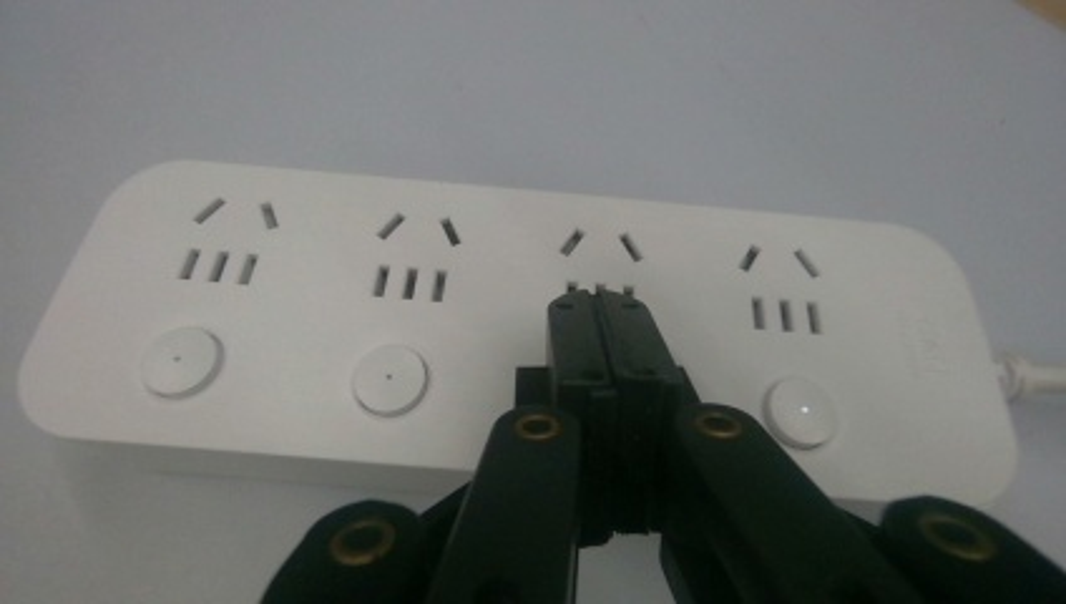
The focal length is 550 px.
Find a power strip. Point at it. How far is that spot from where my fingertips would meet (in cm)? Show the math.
Where the fingertips would meet: at (575, 333), depth ≈ 11.2 cm
Power strip: at (297, 315), depth ≈ 11.5 cm
Ahead = object depth − fingertip depth = 11.5 − 11.2 = 0.3 cm
Right of the fingertips ≈ -5.8 cm
Down from the fingertips ≈ -0.4 cm
Total distance = √(ahead² + right² + down²) = √(0.3² + (-5.8)² + (-0.4)²) = 5.8 cm
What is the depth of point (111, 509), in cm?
12.5
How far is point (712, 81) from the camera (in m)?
0.198
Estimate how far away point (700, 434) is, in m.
0.067
